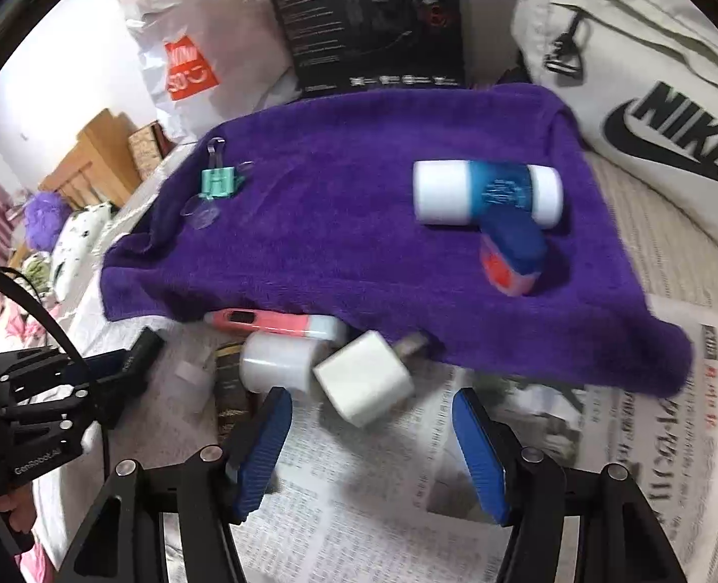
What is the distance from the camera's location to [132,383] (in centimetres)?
15.4

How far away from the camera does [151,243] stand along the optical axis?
0.213m

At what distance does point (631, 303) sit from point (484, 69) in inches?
15.06

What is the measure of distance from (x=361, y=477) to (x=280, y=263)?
0.127 meters

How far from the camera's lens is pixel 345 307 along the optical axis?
0.123 m

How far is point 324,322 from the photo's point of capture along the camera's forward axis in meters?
0.136

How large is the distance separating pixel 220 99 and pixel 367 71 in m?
0.184

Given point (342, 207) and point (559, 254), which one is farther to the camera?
point (342, 207)

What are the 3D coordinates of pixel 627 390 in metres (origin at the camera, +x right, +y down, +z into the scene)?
(0.123, 0.043, 0.097)

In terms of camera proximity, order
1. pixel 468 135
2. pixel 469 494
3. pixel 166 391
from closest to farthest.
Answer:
1. pixel 469 494
2. pixel 166 391
3. pixel 468 135

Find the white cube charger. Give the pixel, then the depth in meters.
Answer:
[362, 381], 0.109 meters

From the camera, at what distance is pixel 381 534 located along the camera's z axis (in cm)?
9.5

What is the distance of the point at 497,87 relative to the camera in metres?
0.208

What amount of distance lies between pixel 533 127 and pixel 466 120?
0.056 m

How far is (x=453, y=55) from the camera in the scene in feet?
0.808

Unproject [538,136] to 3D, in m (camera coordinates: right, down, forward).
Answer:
(0.132, -0.120, 0.183)

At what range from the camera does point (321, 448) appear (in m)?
0.122

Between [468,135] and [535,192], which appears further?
[468,135]
